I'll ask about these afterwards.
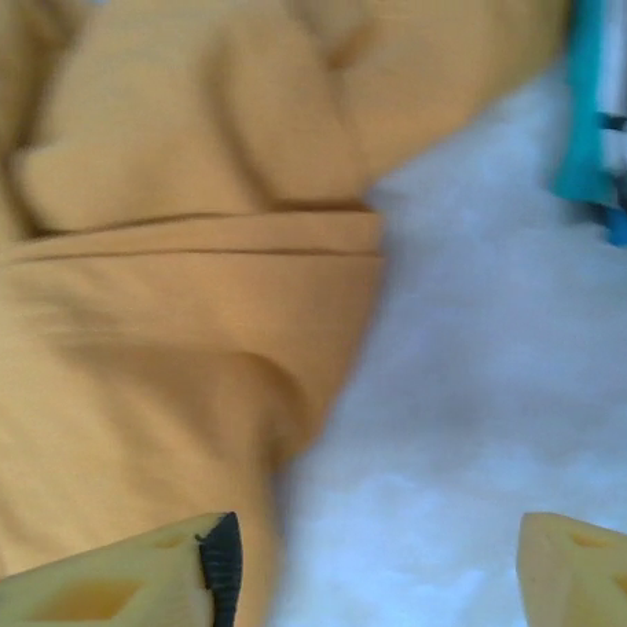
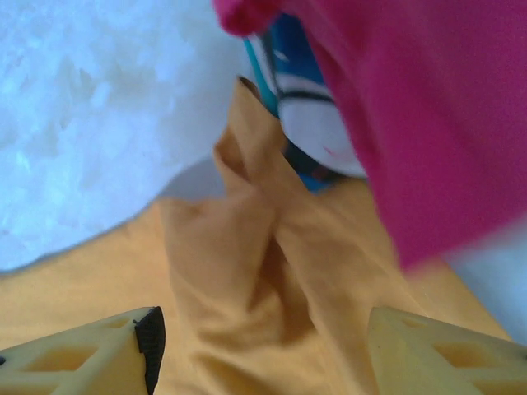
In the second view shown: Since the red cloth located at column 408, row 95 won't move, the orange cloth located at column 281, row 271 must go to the right in the image to meet it.
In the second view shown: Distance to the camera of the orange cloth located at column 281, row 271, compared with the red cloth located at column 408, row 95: farther.
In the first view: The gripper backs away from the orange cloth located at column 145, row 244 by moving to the right.
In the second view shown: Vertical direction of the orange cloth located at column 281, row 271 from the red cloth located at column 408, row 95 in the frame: down
